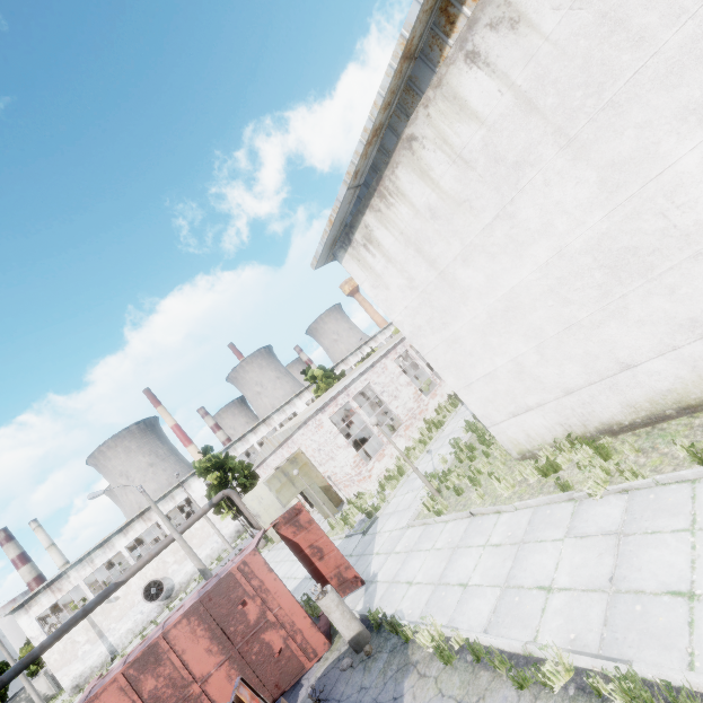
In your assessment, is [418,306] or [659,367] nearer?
[659,367]

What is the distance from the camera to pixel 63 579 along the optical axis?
3600 centimetres

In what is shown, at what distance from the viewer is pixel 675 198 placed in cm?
558

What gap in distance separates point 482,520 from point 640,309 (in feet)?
19.3

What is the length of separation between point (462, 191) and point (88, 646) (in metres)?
49.7

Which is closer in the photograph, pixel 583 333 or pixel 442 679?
pixel 442 679

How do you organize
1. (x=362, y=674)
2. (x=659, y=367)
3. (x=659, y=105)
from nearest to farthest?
1. (x=659, y=105)
2. (x=659, y=367)
3. (x=362, y=674)

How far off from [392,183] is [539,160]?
317cm

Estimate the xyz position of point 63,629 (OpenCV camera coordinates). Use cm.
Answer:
(-1678, 1618, 2123)

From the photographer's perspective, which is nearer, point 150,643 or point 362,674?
point 362,674

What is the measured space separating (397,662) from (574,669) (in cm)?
368

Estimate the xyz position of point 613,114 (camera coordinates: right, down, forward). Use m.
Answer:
(4.07, -3.68, 5.57)

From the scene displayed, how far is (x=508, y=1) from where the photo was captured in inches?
224

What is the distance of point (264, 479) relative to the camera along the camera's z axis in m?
25.2

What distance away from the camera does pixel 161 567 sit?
39.8 metres

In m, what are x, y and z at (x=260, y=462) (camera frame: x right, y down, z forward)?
(-6.54, 7.90, 25.94)

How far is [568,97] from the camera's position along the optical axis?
5.80 m

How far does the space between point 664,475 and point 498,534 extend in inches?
138

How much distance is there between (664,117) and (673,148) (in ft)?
1.50

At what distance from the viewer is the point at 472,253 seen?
315 inches

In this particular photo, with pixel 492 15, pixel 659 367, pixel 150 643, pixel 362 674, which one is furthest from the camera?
pixel 150 643

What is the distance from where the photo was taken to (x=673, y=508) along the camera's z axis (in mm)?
5511

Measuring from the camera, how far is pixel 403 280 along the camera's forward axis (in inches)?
375
